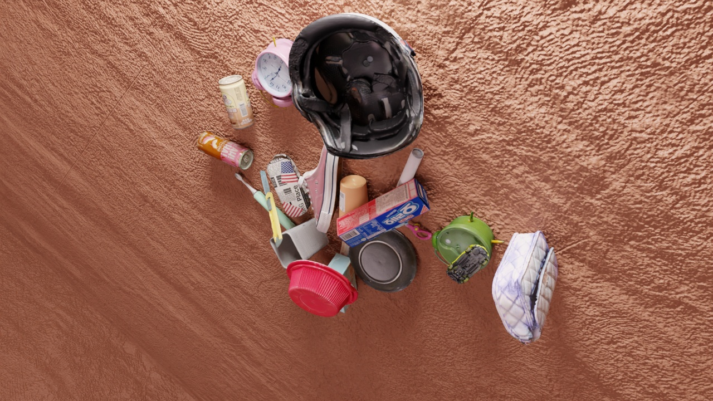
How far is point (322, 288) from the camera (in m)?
1.24
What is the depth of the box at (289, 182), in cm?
126.1
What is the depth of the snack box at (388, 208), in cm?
110.1
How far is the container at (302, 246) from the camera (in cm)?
132.2
